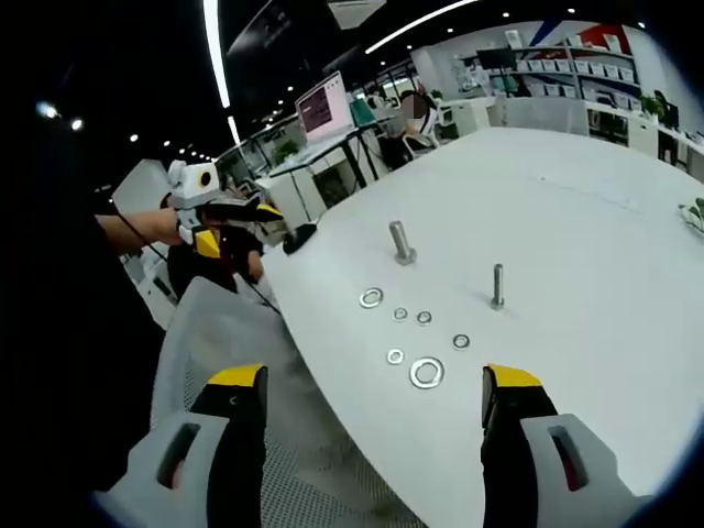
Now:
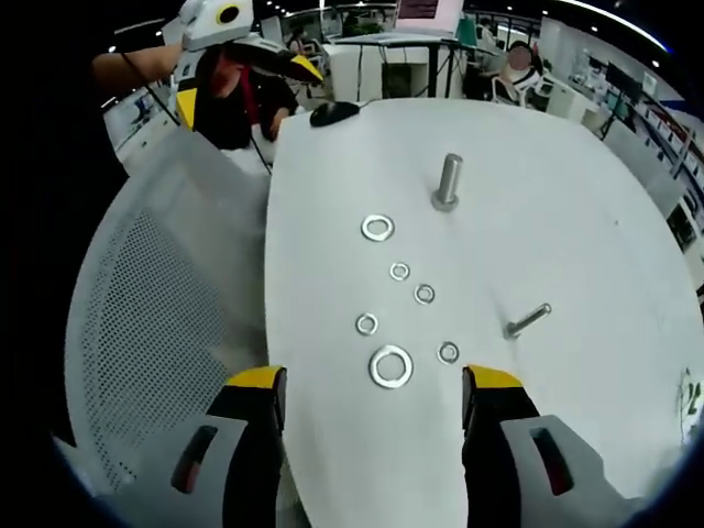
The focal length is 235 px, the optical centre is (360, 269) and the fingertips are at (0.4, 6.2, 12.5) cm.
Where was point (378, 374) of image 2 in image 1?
[420, 382]
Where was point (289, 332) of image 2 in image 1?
[344, 390]
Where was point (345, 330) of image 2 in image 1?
[382, 368]
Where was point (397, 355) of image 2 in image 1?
[427, 363]
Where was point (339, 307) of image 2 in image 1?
[370, 357]
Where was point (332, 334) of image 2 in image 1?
[374, 376]
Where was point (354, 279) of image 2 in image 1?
[372, 335]
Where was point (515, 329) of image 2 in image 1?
[497, 299]
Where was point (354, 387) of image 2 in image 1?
[408, 399]
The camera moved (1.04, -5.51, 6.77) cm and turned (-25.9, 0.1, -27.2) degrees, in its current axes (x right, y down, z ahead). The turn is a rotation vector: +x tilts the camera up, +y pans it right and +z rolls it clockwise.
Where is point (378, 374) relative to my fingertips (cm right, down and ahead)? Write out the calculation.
In image 1: (420, 382)
Lens distortion: too large to triangulate
Estimated depth ≈ 17.0 cm
Right of the camera ≈ 1.4 cm
Down from the camera ≈ 8.2 cm
Offset = (right, down, depth) - fingertips = (1.4, 8.2, 17.0) - (0.4, 6.2, 12.5) = (1.0, 2.0, 4.5) cm
Would closing now pinch that exact spot? no
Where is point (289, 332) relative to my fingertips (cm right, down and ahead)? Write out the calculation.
In image 1: (344, 390)
Lens distortion: too large to triangulate
Estimated depth ≈ 19.3 cm
Right of the camera ≈ -6.1 cm
Down from the camera ≈ 5.5 cm
Offset = (right, down, depth) - fingertips = (-6.1, 5.5, 19.3) - (0.4, 6.2, 12.5) = (-6.5, -0.7, 6.8) cm
Would closing now pinch that exact spot? no
